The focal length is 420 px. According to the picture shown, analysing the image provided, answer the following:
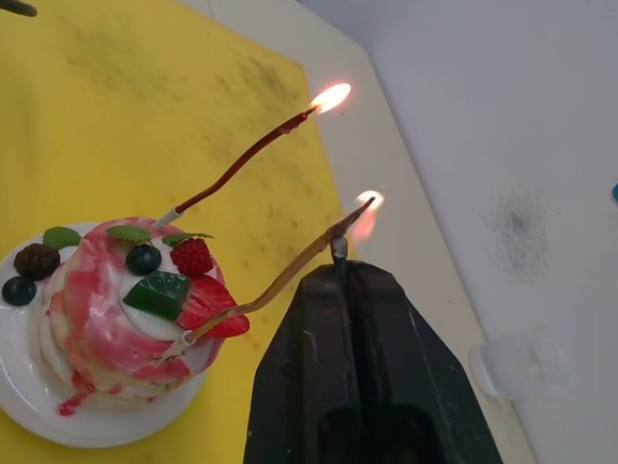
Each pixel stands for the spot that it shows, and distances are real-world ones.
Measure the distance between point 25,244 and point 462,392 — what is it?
233 mm

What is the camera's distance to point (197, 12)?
469 millimetres

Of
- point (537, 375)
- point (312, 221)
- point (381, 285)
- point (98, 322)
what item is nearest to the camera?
point (381, 285)

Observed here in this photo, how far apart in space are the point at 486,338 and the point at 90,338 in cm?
57.6

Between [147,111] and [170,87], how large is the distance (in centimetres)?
4.8

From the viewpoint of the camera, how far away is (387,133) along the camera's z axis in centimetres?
72.6

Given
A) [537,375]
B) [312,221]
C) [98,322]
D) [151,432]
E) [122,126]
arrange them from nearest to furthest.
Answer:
[98,322] → [151,432] → [122,126] → [312,221] → [537,375]

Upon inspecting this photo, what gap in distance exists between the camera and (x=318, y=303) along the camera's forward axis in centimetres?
7.6

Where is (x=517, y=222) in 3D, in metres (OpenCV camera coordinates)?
(0.308, -0.014, 0.615)

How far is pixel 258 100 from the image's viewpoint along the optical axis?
18.45 inches

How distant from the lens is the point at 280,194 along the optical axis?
1.352ft

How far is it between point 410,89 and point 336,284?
783 millimetres

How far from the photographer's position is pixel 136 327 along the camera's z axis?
0.18m

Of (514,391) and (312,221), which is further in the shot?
(514,391)

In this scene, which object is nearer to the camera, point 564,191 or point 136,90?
point 136,90

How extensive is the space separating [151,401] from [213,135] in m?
0.24

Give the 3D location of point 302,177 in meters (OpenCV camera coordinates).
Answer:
(-0.007, -0.059, 0.454)

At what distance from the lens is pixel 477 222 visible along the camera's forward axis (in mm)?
656

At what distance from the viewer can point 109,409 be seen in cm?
20.4

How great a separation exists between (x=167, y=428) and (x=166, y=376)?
73 mm

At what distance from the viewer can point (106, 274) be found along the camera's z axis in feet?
0.60

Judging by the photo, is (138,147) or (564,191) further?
(564,191)

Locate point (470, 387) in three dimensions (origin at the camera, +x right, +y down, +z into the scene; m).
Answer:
(0.025, 0.024, 0.065)
